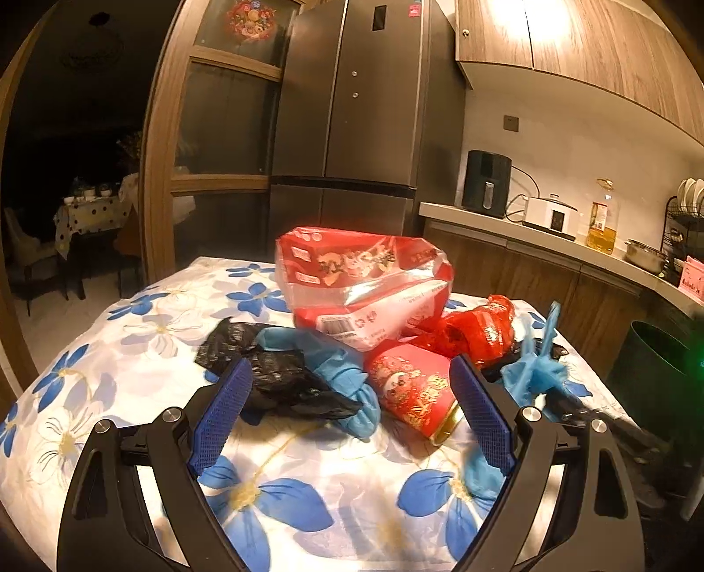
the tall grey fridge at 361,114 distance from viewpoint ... 86 cm
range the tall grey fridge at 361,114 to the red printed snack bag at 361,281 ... 89 cm
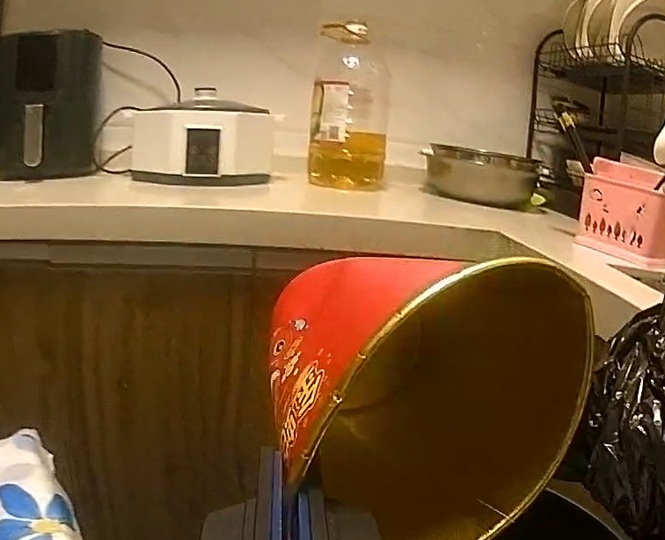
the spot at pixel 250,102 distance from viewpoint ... 120 cm
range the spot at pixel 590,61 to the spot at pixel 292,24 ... 68 cm
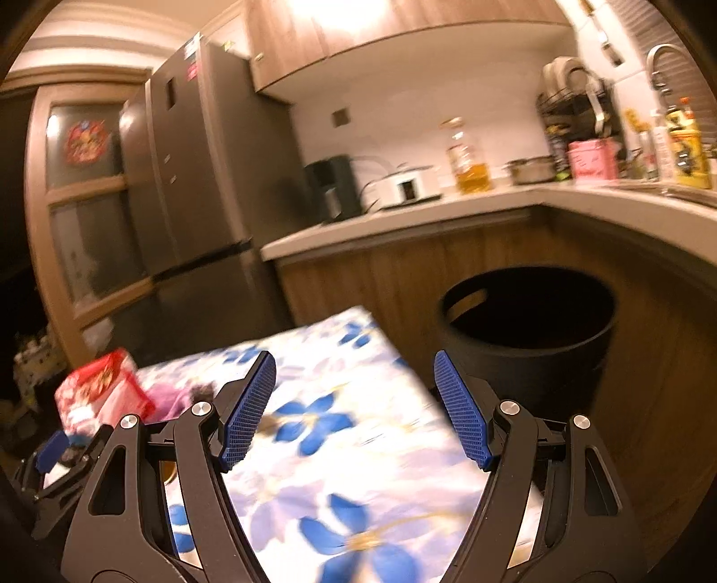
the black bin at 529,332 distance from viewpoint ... 36 cm
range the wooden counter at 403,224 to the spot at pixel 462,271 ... 24 cm
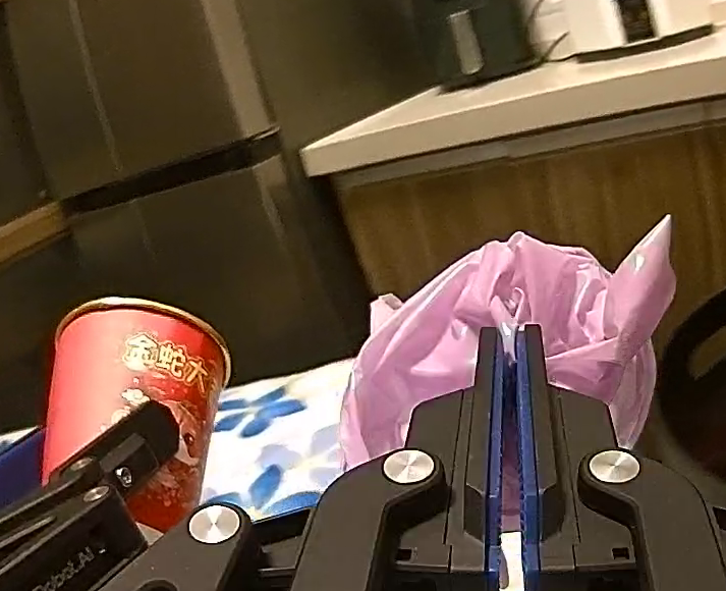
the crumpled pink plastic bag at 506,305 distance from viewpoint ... 14 cm
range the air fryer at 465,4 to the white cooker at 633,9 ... 34 cm
